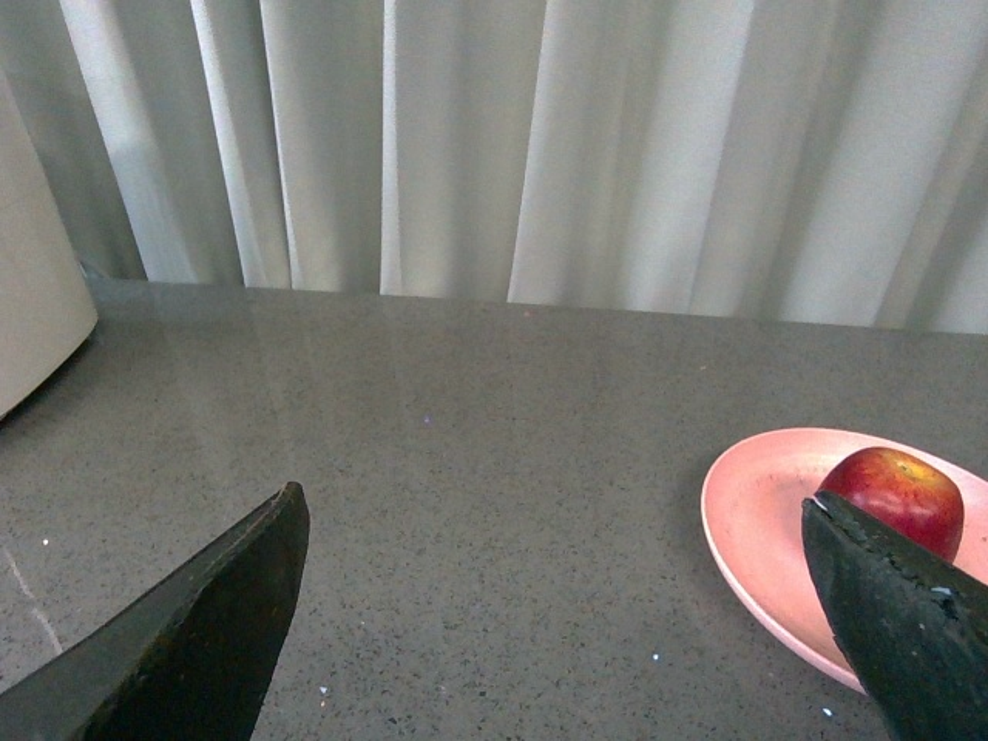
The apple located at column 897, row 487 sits 0.34 m from the gripper's fingertips.
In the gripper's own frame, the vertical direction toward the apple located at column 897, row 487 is down.
